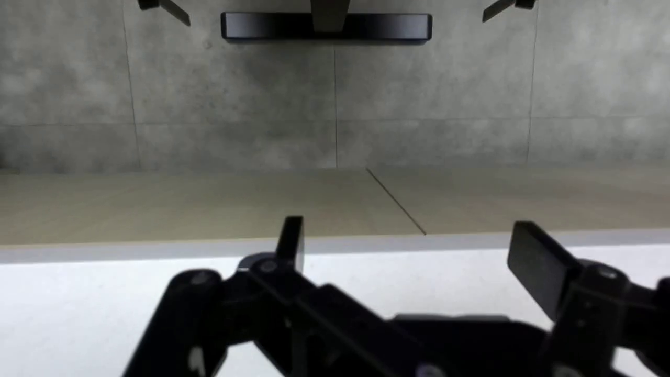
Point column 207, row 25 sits 1.2 m from the camera.
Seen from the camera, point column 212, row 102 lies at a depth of 1.2 m.
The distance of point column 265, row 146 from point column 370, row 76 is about 0.4 m.
